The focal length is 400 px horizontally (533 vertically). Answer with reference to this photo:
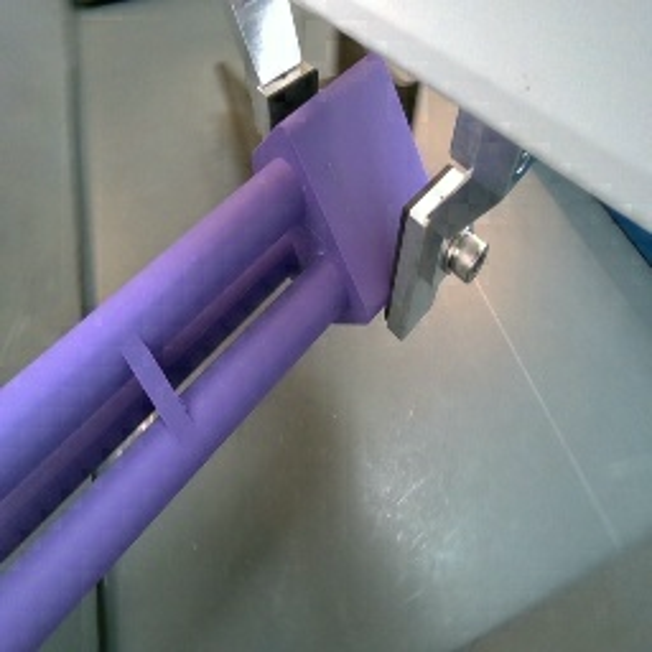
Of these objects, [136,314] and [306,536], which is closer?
[136,314]

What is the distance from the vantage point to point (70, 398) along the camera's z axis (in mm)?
92

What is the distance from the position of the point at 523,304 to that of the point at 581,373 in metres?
0.047

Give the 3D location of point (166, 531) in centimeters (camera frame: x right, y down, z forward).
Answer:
(-7.7, 7.8, 20.2)

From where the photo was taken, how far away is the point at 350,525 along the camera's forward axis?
20.5cm

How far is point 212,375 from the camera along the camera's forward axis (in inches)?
4.34

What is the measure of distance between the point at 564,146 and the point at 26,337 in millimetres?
248

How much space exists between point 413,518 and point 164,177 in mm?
255

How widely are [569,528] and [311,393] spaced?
147mm

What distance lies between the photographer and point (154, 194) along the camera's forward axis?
0.982 feet

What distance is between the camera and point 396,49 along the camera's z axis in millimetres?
75

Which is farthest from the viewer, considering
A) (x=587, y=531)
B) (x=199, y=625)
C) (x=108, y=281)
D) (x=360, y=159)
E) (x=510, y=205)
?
(x=510, y=205)

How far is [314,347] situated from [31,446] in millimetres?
172

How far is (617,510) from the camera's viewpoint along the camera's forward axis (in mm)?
211

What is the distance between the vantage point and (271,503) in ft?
0.686

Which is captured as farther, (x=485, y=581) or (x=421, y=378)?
(x=421, y=378)

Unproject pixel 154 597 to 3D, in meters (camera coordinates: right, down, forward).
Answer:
(-0.079, 0.097, 0.190)

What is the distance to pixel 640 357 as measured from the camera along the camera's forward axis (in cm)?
25.0

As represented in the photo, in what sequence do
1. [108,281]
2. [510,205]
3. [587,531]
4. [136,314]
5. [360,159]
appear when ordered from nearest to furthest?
1. [136,314]
2. [360,159]
3. [587,531]
4. [108,281]
5. [510,205]

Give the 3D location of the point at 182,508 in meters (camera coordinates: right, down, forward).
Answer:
(-0.071, 0.070, 0.207)

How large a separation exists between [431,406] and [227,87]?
0.224 m

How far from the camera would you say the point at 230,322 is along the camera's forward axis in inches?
5.19

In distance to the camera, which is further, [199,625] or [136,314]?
[199,625]
